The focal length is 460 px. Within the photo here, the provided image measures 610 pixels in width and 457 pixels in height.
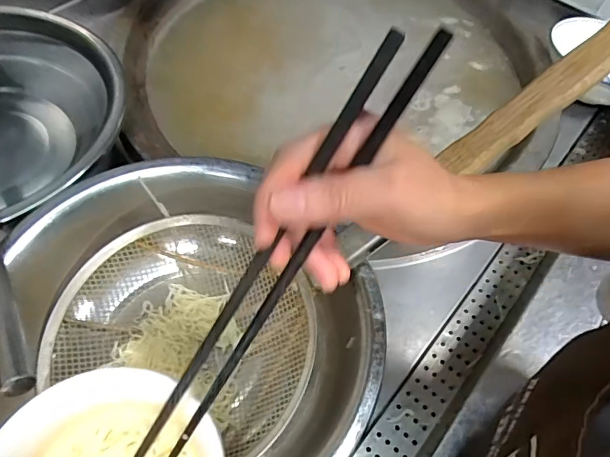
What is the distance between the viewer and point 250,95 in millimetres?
740

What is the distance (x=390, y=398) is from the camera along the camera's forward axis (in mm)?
529

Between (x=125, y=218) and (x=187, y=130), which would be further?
(x=187, y=130)

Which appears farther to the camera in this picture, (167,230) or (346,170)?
(167,230)

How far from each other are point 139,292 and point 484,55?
2.336 ft

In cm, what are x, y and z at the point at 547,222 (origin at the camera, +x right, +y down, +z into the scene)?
(14.1, -0.3, 26.3)

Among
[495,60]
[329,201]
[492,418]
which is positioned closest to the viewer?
[329,201]

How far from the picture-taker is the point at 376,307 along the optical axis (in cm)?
44.4

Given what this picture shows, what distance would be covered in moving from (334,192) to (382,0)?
85.6 cm

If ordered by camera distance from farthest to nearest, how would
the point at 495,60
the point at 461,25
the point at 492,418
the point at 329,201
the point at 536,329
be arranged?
the point at 461,25 > the point at 495,60 > the point at 536,329 > the point at 492,418 > the point at 329,201

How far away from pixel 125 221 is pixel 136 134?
0.167 m

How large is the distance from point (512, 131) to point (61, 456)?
1.372 ft

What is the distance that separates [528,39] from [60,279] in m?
0.840

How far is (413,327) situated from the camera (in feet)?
1.896

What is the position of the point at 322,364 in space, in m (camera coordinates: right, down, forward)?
(0.018, 0.139, 0.460)

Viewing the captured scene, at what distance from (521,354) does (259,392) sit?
291mm

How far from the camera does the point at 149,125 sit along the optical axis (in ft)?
2.220

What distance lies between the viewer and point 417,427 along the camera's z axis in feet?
1.690

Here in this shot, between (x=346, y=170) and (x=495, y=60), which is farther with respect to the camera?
(x=495, y=60)

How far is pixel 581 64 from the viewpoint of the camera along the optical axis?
1.246 feet

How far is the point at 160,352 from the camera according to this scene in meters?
0.507

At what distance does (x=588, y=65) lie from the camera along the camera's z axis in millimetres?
377

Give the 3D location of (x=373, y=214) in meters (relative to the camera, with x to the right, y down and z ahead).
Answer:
(0.032, -0.006, 0.210)
